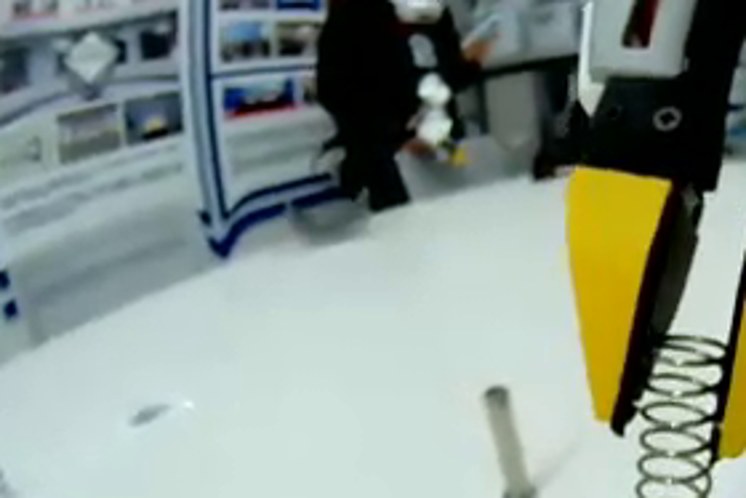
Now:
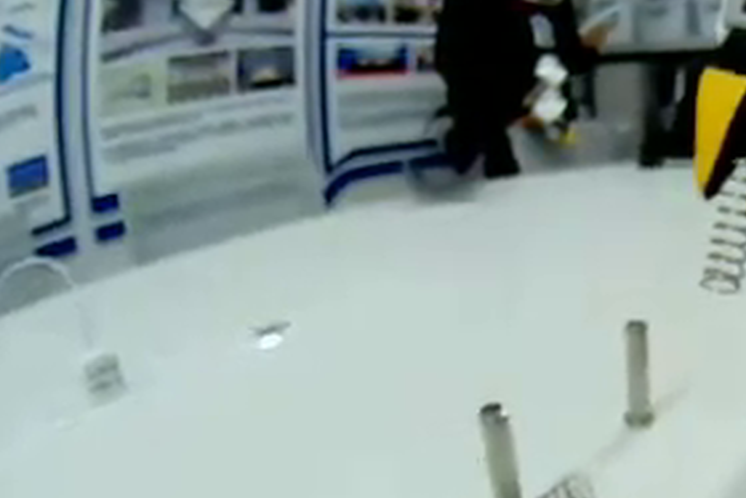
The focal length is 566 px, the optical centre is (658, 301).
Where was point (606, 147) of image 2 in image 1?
[497, 163]
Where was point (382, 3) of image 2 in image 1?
[265, 38]
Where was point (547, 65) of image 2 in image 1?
[429, 85]
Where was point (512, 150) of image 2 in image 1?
[401, 177]
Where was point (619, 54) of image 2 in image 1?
[506, 66]
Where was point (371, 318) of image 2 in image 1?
[245, 391]
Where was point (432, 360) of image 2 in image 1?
[302, 439]
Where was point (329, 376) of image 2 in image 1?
[200, 469]
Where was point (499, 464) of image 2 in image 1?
out of view
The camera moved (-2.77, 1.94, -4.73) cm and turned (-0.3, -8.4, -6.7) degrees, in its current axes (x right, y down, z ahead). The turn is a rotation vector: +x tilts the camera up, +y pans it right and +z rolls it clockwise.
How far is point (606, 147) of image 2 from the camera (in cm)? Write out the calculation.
Match in image 1: (497, 163)
Lens distortion: too large to triangulate
Depth by eye ~ 174.0 cm
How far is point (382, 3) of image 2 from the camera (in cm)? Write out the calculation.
Match in image 1: (265, 38)
Lens distortion: too large to triangulate
Depth by eye ~ 197.3 cm
